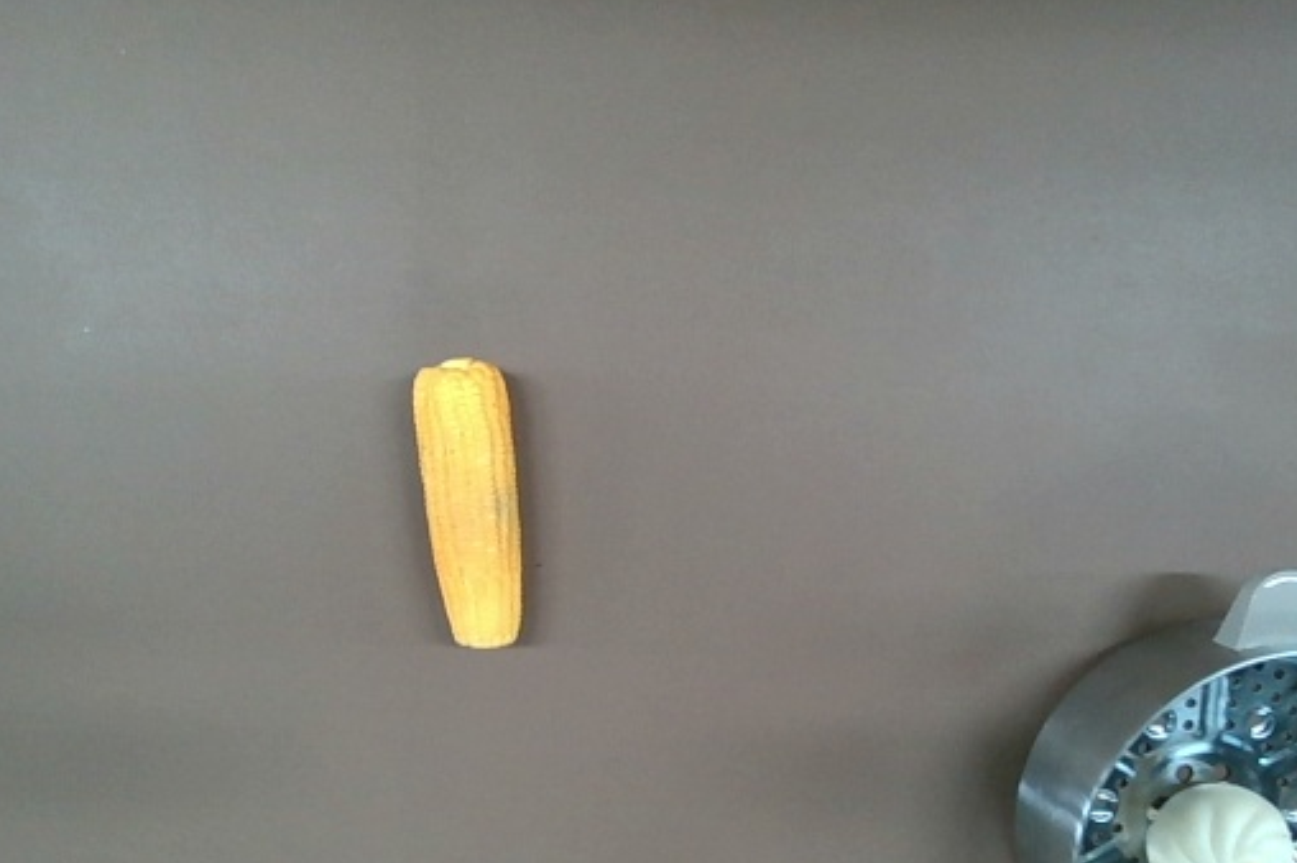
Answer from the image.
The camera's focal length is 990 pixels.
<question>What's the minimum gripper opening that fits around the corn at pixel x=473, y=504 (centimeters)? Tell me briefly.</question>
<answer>For the corn at pixel x=473, y=504, the width is 5.0cm.</answer>
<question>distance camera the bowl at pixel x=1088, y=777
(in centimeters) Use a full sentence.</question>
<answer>In camera coordinates, the bowl at pixel x=1088, y=777 has a depth of 51.9cm.</answer>
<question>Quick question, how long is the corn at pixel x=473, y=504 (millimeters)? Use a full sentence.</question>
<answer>In real life, the corn at pixel x=473, y=504 is about 155mm long.</answer>
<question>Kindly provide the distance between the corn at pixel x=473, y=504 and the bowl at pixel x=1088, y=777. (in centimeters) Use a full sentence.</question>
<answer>The segment joining the corn at pixel x=473, y=504 and the bowl at pixel x=1088, y=777 has a length of 35.4cm.</answer>
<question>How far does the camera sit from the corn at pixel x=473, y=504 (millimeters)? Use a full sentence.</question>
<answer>In camera coordinates, the corn at pixel x=473, y=504 has a depth of 515mm.</answer>
